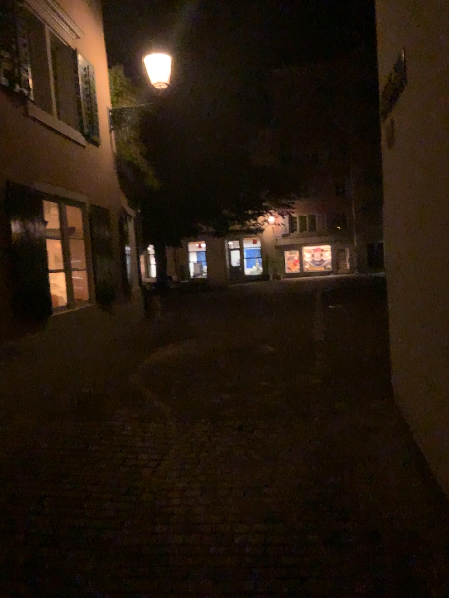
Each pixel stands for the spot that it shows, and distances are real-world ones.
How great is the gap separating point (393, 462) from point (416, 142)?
77.8 inches

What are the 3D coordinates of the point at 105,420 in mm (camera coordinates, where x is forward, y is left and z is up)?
(4500, 1061, -1150)

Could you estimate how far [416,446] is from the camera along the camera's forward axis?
3176mm

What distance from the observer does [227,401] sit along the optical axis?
4887 millimetres

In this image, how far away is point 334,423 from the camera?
405cm

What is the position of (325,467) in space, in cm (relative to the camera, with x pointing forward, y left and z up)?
(327, -66, -114)

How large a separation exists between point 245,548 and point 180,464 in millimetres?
1136

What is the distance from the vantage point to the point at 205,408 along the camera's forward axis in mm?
4723

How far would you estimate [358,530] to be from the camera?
2.56 m

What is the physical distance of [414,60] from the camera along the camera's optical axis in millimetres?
2547

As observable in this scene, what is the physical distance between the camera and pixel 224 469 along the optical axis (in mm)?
3416

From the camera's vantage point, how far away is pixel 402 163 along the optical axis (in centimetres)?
292

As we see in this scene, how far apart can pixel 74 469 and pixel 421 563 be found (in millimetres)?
2360

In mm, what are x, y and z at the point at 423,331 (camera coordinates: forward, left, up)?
(2994, -1193, -235)

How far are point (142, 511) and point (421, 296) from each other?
6.87 ft

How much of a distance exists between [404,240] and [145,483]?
90.3 inches

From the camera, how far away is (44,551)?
2.63 meters
